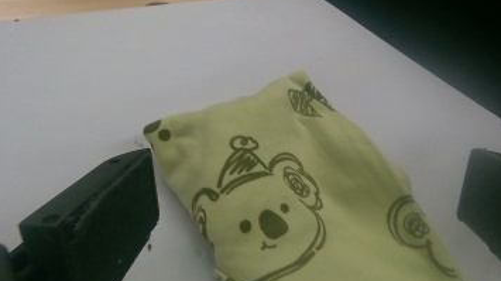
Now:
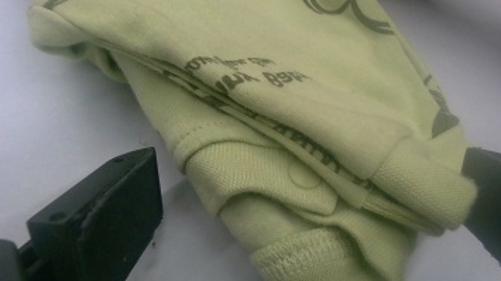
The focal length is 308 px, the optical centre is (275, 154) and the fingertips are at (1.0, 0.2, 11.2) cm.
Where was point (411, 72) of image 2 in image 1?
out of view
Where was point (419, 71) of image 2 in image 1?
out of view
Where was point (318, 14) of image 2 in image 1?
[400, 246]
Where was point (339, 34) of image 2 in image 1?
[417, 270]
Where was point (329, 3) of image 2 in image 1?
[410, 239]
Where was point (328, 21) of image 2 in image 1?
[407, 255]
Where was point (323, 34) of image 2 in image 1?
[405, 268]
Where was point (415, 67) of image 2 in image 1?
out of view
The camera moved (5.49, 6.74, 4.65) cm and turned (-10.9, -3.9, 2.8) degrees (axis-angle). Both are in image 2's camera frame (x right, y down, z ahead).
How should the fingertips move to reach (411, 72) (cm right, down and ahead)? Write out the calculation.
Same point in image 1: out of view, so can't triangulate
Depth by eye ≈ 10.6 cm
Right of the camera = (x − centre x) × depth ÷ focal length = (411 − 275) × 10.6 ÷ 308 = 4.7 cm
Down from the camera = (y − centre y) × depth ÷ focal length = (72 − 154) × 10.6 ÷ 308 = -2.8 cm
From the fingertips = (right, down, depth) − fingertips = (4.7, -2.8, 10.6) − (1.0, 0.2, 11.2) = (3.7, -3.0, -0.6) cm
Would closing now pinch that exact spot? no
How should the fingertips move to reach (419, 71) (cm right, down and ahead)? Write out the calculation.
Same point in image 1: out of view, so can't triangulate
Depth by eye ≈ 10.6 cm
Right of the camera = (x − centre x) × depth ÷ focal length = (419 − 275) × 10.6 ÷ 308 = 5.0 cm
Down from the camera = (y − centre y) × depth ÷ focal length = (71 − 154) × 10.6 ÷ 308 = -2.9 cm
From the fingertips = (right, down, depth) − fingertips = (5.0, -2.9, 10.6) − (1.0, 0.2, 11.2) = (4.0, -3.1, -0.6) cm
Would closing now pinch that exact spot? no
